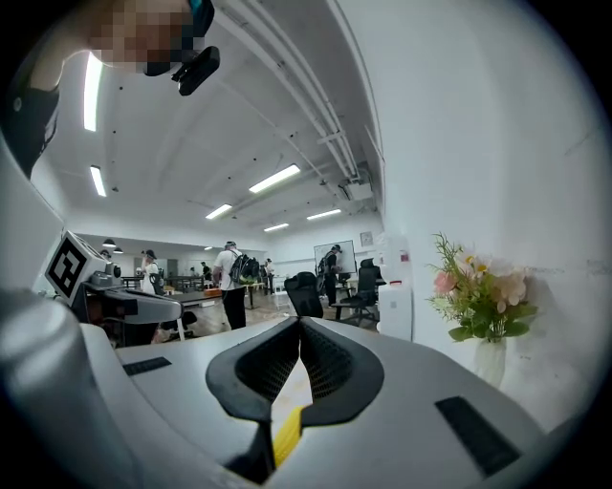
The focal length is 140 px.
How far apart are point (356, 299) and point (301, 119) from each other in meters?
3.043

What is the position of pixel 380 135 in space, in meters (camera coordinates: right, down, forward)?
(0.660, -0.949, 0.979)

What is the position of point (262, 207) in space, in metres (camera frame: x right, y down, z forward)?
(-1.281, -1.153, 4.307)

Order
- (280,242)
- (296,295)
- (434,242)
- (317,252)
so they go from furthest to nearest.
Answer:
(280,242)
(317,252)
(296,295)
(434,242)

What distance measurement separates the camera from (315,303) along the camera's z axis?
5.016 feet

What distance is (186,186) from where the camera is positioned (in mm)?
2885

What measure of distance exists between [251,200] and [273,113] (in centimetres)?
239.8

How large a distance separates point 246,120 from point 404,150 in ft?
7.723

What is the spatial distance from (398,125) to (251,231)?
15.661 ft

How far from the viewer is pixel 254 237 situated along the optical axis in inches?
184.69

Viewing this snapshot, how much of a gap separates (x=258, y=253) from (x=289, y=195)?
218.0 cm

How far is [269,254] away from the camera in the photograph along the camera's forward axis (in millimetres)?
4593

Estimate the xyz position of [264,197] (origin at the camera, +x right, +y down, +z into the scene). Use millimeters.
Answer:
(-1075, -1302, 3756)

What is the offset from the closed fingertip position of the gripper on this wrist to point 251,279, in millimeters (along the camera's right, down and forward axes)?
(-658, 393, 1658)

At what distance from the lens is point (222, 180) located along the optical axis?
2.957 m

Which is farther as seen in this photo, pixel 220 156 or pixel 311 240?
pixel 311 240

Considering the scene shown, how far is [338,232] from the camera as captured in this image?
14.933 feet

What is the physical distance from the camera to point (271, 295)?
435.8 cm

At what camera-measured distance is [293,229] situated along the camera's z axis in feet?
15.483

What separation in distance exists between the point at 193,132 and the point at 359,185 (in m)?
3.335

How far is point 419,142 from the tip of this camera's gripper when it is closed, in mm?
693

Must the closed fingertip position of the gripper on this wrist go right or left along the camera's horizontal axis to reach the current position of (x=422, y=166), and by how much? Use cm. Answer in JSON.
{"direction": "right", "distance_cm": 49.6}

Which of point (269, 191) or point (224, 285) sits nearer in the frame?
point (224, 285)

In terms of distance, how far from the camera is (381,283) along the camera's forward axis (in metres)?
2.281

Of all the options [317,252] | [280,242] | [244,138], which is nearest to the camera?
[244,138]

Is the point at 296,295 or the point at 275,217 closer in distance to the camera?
the point at 296,295

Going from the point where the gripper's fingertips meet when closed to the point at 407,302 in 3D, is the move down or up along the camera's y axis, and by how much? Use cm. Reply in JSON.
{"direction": "down", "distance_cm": 42.6}
